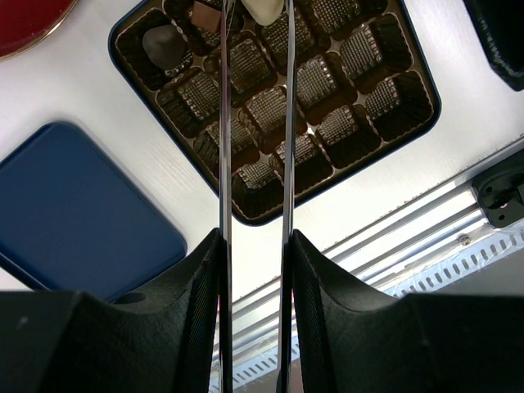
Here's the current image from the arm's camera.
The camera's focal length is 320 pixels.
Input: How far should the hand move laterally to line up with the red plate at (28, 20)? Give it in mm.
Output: 179 left
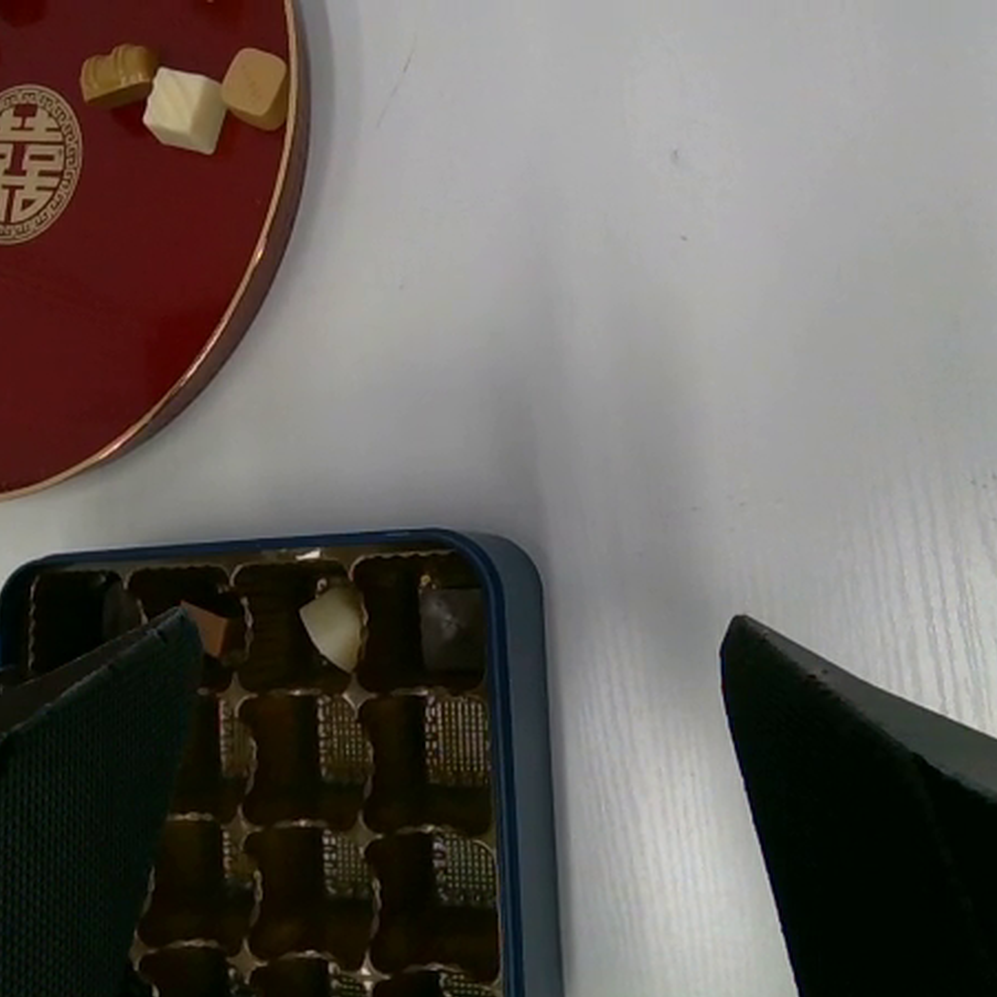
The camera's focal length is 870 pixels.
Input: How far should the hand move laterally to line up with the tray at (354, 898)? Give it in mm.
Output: 40 left
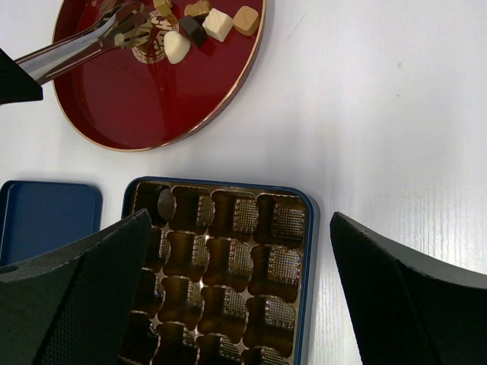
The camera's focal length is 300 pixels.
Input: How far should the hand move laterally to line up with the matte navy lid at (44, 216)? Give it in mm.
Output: 276 left
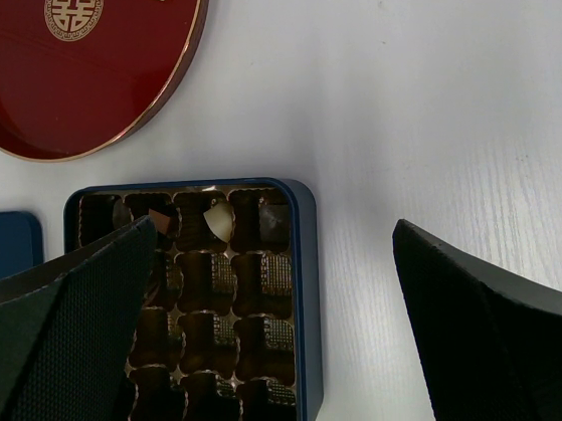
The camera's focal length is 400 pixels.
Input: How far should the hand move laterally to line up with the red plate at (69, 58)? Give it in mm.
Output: 196 left
